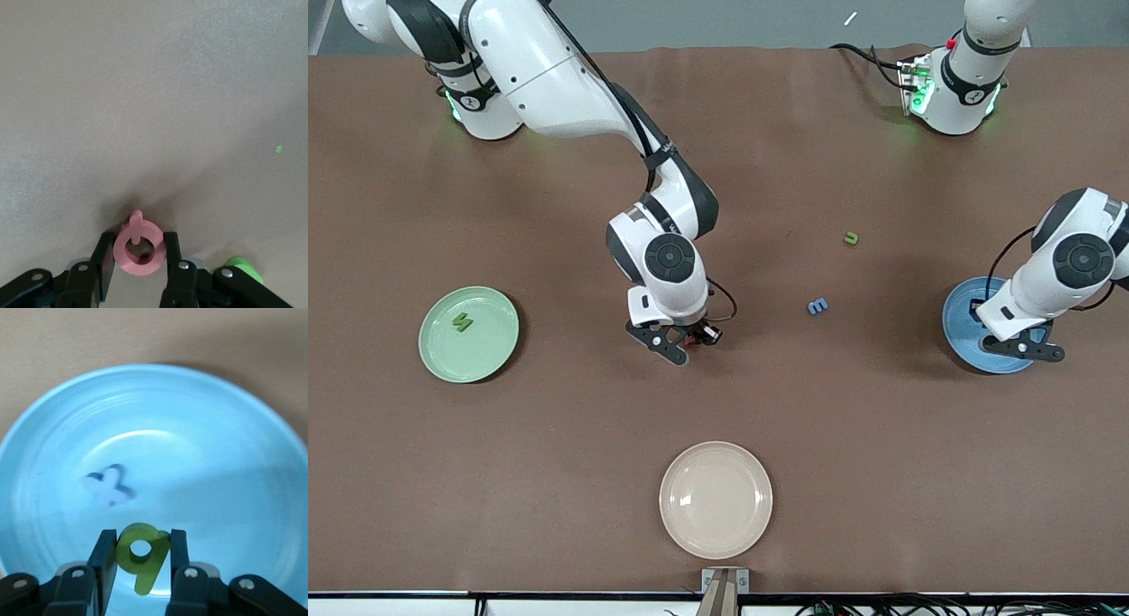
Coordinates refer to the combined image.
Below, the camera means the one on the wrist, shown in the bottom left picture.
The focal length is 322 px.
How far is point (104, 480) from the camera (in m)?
0.196
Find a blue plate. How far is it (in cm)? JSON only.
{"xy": [243, 452], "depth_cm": 18.4}
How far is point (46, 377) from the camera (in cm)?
19.6
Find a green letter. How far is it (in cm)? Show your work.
Pixel: (140, 560)
Opposite edges: (117, 547), (161, 567)
Apparent size = sqrt((161 - 117)^2 + (567 - 547)^2) = 48 px
Actual size ≈ 2.3 cm
Depth = focal length * actual size / apparent size = 322 * 2.3 / 48 = 15.4 cm
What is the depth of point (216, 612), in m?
0.107
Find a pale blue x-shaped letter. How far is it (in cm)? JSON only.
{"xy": [108, 486], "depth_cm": 19.6}
